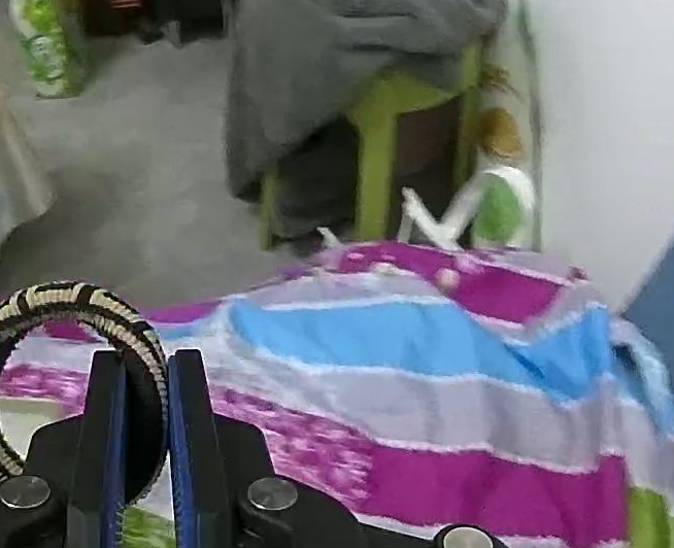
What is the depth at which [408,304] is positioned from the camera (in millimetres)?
520

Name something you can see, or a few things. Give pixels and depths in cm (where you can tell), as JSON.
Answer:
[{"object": "green stool", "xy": [380, 135], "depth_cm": 80.1}, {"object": "green patterned bag", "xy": [45, 24], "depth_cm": 130.9}, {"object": "woven bangle", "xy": [39, 331]}]

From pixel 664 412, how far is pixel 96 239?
103.6 cm

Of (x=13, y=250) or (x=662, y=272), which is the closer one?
(x=662, y=272)

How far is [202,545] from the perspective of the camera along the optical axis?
0.246 feet

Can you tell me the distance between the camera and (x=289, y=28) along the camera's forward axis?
2.499 ft

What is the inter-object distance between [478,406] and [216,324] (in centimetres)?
21.5

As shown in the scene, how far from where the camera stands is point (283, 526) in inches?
3.10

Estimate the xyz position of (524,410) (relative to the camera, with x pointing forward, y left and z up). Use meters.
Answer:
(0.479, -0.152, -0.107)

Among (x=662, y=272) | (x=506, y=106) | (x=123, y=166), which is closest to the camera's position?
(x=662, y=272)

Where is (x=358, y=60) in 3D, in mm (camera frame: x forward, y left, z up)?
(701, -32, 241)

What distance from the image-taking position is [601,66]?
0.680 meters

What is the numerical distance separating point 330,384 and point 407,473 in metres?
0.093

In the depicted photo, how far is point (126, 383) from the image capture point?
0.113m

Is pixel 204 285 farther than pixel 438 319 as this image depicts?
Yes

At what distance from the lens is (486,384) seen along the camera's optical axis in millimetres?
480

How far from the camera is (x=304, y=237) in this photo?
1.142 metres

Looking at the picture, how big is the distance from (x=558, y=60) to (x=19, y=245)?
3.333ft
